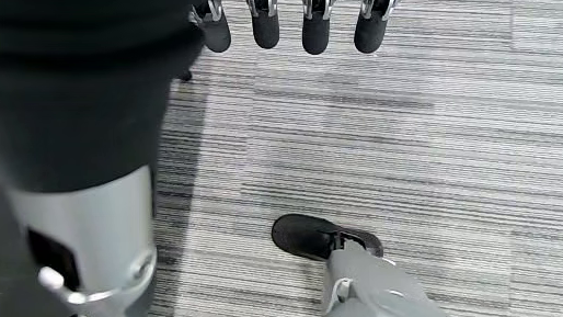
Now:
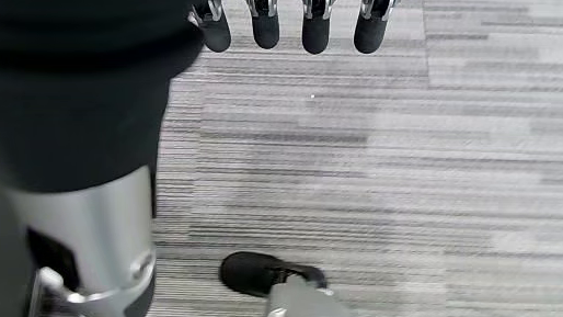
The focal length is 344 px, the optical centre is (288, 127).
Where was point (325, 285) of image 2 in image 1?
[382, 255]
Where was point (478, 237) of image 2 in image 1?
[552, 219]
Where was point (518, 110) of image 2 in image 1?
out of view
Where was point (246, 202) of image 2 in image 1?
[299, 164]
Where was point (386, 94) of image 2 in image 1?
[459, 57]
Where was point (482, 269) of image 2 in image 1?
[553, 252]
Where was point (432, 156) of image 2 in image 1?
[507, 128]
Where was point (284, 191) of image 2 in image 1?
[339, 156]
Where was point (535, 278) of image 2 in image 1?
out of view
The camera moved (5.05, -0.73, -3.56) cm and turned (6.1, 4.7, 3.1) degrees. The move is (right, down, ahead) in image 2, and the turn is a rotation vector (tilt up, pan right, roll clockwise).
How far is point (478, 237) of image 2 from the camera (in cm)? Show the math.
Match in image 1: (552, 219)
Lens distortion: small
With the camera's turn undone = (552, 219) rotated by (-6.1, -4.7, -3.1) degrees = (522, 239)
Disparity in x = 522 − 478 = 44 px
Pixels from centre = 522 − 288 = 234 px
Depth = (focal length × move right − pixels from centre × move ahead) ÷ disparity = (344 × 5.05 − 234 × (-3.56)) ÷ 44 = (1737.2 − (-833.04)) ÷ 44 = 2570.24 ÷ 44 = 58.4 cm
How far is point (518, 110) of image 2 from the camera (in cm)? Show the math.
Match in image 1: out of view, so can't triangulate
Depth by eye ≈ 63.7 cm
